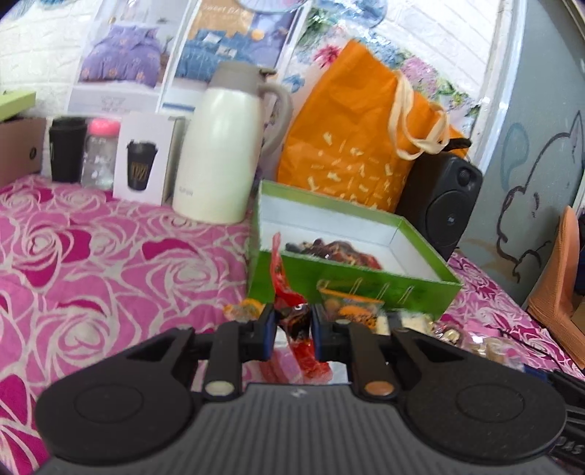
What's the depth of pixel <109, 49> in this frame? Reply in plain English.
Its depth is about 31.3 cm.

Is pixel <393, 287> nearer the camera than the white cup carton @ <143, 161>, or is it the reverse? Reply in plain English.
The closer one is pixel <393, 287>.

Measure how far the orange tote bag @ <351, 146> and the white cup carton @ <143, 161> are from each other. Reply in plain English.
About 35.8 cm, straight-line.

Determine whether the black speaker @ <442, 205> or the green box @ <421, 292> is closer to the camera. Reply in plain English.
The green box, it seems.

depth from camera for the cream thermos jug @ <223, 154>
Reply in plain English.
About 37.5 cm.

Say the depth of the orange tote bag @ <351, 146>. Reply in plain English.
About 46.4 cm.

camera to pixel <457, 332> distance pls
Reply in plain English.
Pixel <457, 332> sits about 28.5 cm away.

